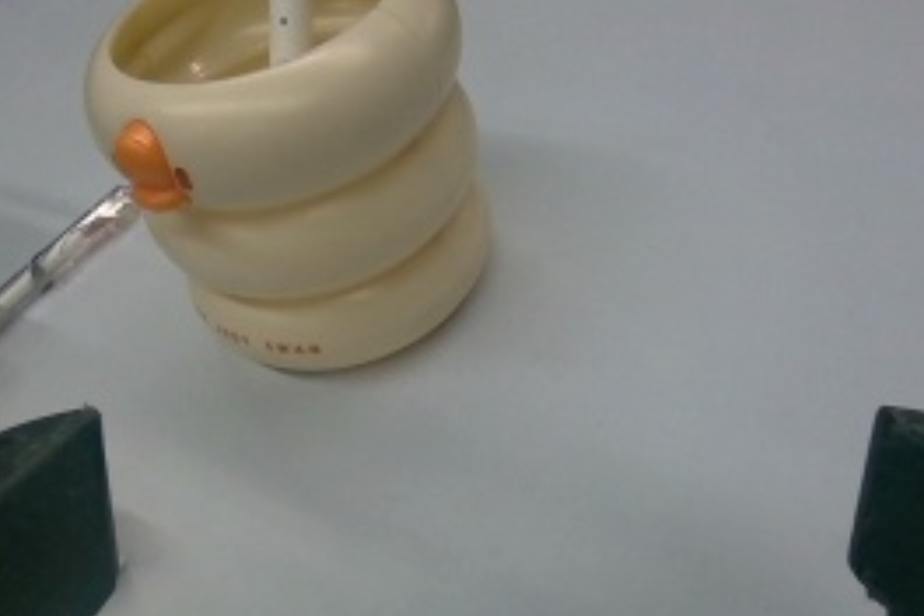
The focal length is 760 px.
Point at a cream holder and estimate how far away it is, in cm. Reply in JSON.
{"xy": [299, 166], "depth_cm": 17.7}
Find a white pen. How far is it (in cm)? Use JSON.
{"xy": [113, 215], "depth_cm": 31.2}
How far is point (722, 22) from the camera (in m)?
0.320
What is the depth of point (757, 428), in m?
0.199
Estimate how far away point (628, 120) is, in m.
0.292
